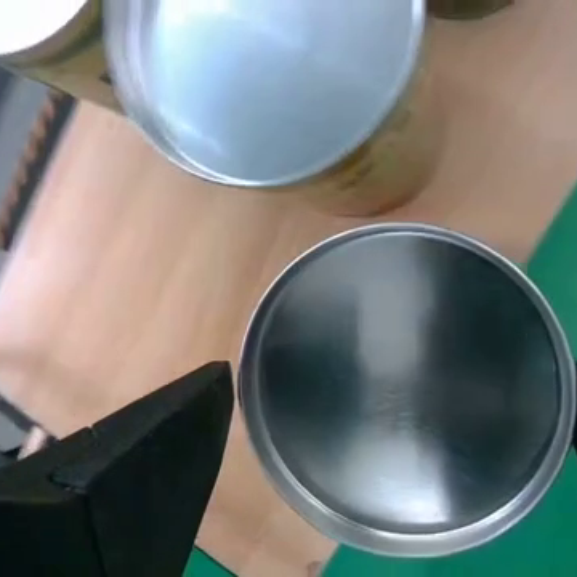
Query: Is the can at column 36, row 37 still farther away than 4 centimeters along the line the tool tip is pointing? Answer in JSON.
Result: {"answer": false}
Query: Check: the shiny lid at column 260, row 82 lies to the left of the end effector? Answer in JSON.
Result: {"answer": true}
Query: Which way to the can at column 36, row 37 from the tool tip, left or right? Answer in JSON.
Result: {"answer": "left"}
